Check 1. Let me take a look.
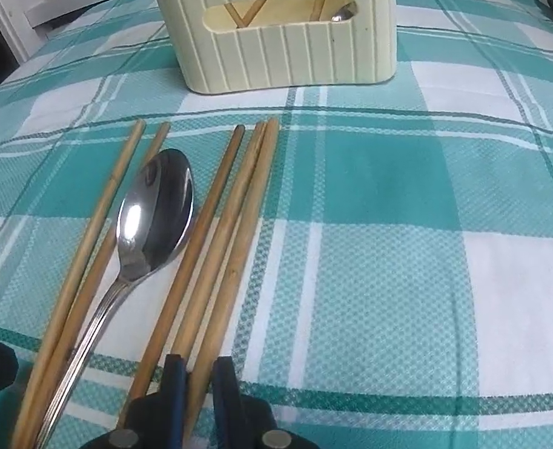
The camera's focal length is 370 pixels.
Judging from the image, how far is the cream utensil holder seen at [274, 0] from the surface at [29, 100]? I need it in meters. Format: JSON {"result_m": 0.293}
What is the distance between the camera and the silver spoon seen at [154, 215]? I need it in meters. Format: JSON {"result_m": 0.160}
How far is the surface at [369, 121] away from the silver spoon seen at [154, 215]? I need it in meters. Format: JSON {"result_m": 0.139}
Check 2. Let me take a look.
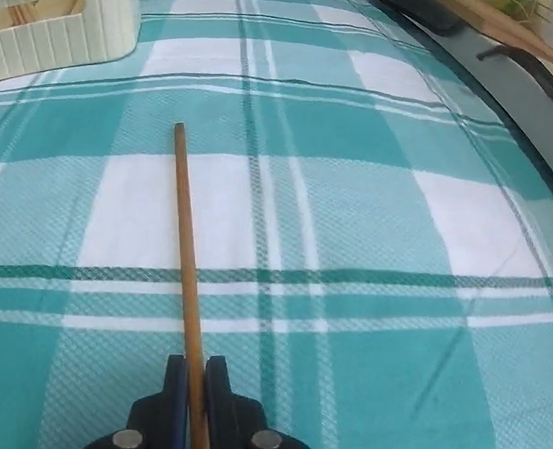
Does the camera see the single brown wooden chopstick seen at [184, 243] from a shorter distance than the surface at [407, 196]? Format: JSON {"result": true}
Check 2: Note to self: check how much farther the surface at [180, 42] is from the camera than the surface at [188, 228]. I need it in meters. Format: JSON {"result_m": 0.143}
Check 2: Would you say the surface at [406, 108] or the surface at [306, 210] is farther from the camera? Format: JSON {"result": "surface at [406, 108]"}
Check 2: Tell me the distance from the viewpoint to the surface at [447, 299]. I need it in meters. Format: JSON {"result_m": 0.162}
